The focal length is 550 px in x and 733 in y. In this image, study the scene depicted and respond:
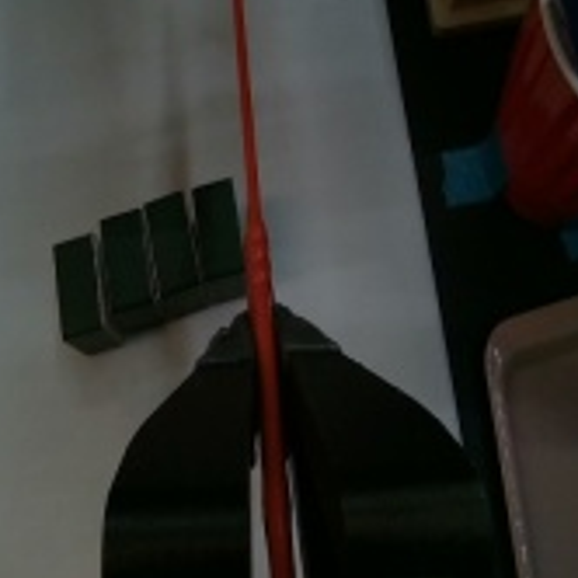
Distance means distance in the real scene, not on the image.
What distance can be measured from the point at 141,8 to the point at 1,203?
0.404 ft

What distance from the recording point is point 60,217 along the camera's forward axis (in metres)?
0.303

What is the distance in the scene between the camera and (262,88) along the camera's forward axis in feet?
1.044

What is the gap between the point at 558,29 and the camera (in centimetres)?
20.0

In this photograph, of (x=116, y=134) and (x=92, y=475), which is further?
(x=116, y=134)

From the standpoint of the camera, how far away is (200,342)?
0.947ft

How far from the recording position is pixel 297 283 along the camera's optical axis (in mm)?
295

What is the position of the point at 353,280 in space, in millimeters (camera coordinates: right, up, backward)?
(34, 4, -295)

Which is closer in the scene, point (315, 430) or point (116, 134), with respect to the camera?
point (315, 430)

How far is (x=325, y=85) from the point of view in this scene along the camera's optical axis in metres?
0.318

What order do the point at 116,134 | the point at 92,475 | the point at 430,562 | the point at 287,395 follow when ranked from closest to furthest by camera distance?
the point at 430,562 < the point at 287,395 < the point at 92,475 < the point at 116,134

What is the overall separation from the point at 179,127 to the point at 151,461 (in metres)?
0.256

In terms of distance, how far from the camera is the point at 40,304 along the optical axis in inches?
11.52

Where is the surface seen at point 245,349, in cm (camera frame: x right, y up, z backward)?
(-0.9, -1.0, -11.5)

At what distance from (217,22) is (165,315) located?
5.57 inches

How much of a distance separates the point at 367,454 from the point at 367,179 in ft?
0.775

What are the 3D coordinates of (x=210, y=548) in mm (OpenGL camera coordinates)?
(-10, -25, -70)

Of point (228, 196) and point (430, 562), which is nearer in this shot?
point (430, 562)

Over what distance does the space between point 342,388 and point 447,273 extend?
0.697 feet

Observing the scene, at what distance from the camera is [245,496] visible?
0.073 meters

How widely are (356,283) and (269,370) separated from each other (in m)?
0.184

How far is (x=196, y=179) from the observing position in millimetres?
307

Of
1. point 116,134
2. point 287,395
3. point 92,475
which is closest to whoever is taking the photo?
point 287,395
